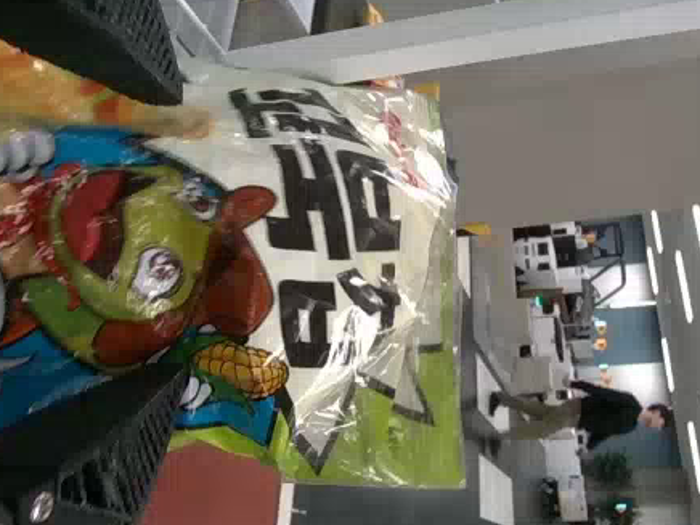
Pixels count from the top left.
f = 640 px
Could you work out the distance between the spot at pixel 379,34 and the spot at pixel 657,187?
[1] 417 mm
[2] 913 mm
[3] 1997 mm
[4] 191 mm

3

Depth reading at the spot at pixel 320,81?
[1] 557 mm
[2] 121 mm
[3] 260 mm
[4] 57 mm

3

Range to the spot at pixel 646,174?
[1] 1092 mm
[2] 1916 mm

2

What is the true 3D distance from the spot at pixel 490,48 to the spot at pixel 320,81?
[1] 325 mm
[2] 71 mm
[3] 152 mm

2

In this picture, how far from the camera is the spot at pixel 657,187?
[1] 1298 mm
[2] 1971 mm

2

